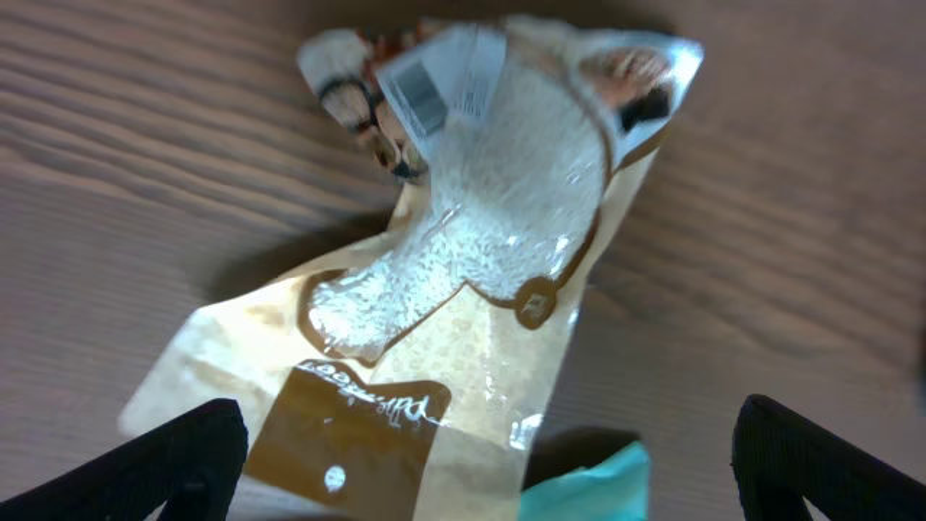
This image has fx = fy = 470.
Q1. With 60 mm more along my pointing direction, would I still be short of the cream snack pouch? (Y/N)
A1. Y

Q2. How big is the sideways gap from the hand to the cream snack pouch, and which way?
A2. left 32 mm

